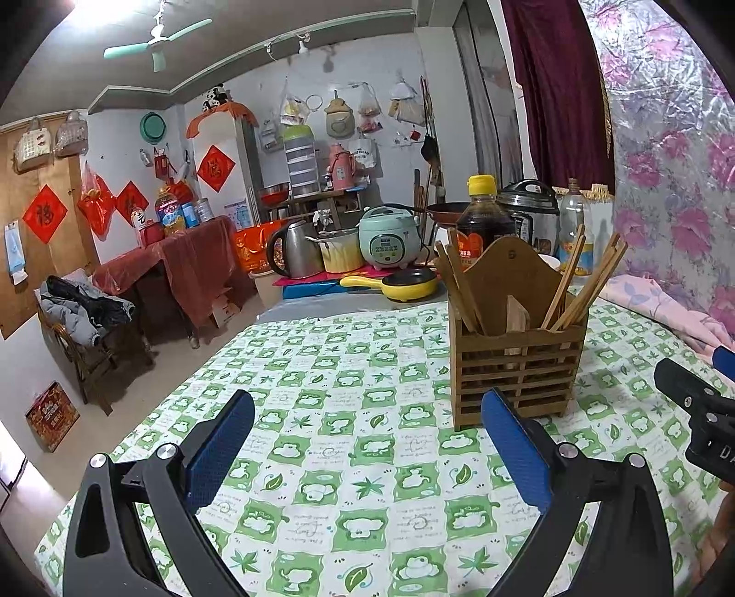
camera proximity the spot at (220, 353) vs the spot at (499, 399): spot at (499, 399)
camera proximity the spot at (203, 439) vs the spot at (585, 418): spot at (203, 439)
camera proximity the spot at (543, 449) vs the spot at (257, 447): spot at (543, 449)
depth to the spot at (484, 181) (inches): 10.9
distance from the spot at (220, 353) to the spot at (543, 449) (inches): 24.4
